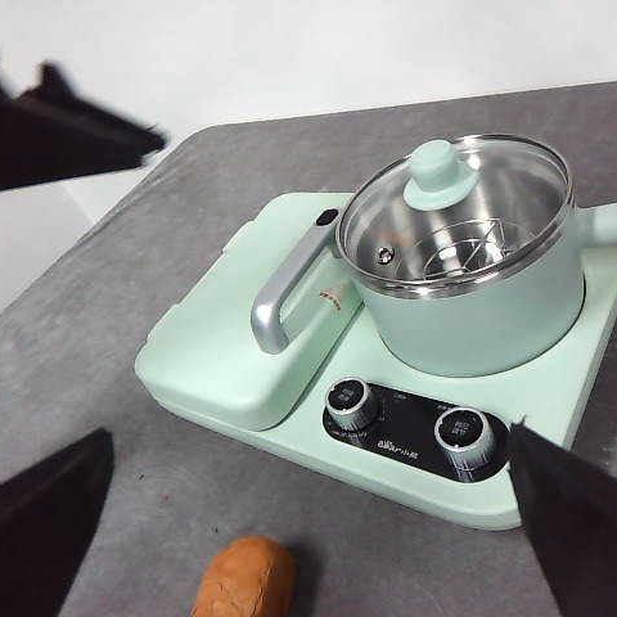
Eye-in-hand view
The forward offset of the lid at pixel (467, 211) from the gripper's fingertips along the tool axis is 0.27 metres.
In the left-right direction, the lid at pixel (467, 211) is displaced from the claw by 0.10 metres right.
